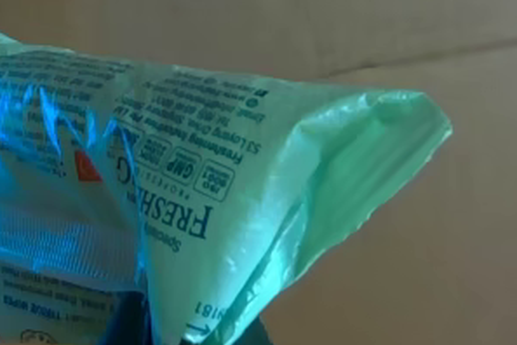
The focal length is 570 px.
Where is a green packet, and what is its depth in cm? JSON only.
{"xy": [167, 182], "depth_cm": 8.6}
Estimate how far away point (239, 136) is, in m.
0.09
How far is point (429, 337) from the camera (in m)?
0.32
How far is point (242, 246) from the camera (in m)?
0.08
